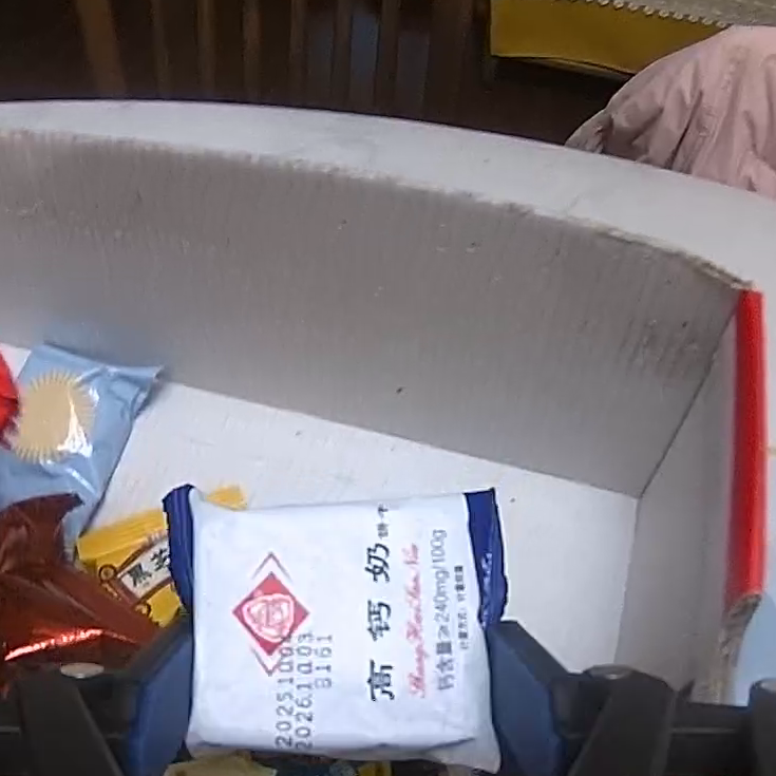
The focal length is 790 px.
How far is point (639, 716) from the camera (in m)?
0.083
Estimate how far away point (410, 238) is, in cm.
21.8
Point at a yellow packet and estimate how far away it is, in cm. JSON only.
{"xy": [128, 552], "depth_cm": 23.7}
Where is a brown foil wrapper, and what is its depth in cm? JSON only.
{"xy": [22, 609], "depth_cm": 19.8}
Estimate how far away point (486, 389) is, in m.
0.256
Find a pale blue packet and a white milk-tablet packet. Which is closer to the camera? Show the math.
Pale blue packet: at (80, 404), depth: about 27.5 cm
White milk-tablet packet: at (344, 619), depth: about 14.4 cm
Compare the depths: 14.4 < 27.5
Closer to the camera: white milk-tablet packet
